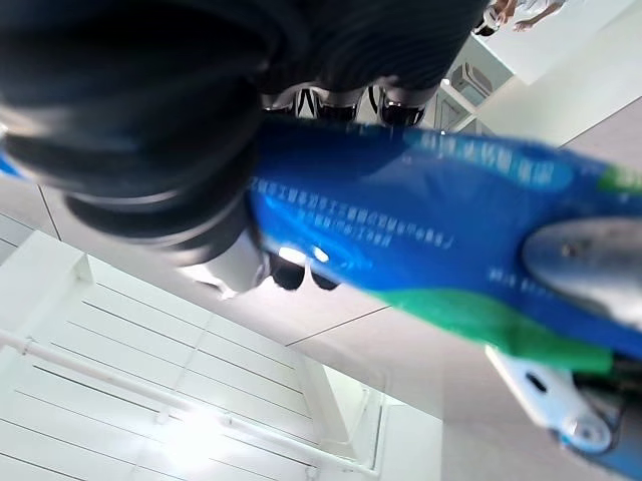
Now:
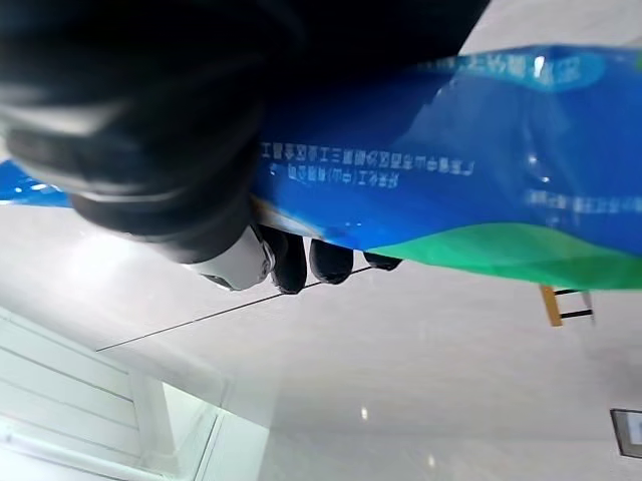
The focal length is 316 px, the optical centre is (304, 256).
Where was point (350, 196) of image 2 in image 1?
moved
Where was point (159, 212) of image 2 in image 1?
on the gripper
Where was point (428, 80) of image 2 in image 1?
moved
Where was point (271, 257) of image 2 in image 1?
on the gripper
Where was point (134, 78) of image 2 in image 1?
on the gripper
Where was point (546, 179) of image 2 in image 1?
moved
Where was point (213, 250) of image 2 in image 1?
on the gripper
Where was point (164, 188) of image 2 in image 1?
on the gripper
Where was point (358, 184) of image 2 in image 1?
moved
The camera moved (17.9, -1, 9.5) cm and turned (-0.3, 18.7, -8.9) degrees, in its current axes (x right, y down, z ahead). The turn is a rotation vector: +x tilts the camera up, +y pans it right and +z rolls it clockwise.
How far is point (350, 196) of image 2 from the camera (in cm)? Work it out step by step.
Same point in image 1: it moved, so can't triangulate
Estimated depth ≈ 7.0 cm
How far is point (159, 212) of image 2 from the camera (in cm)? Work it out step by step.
Same point in image 1: it moves with the camera, so can't triangulate
Estimated depth ≈ 6.5 cm
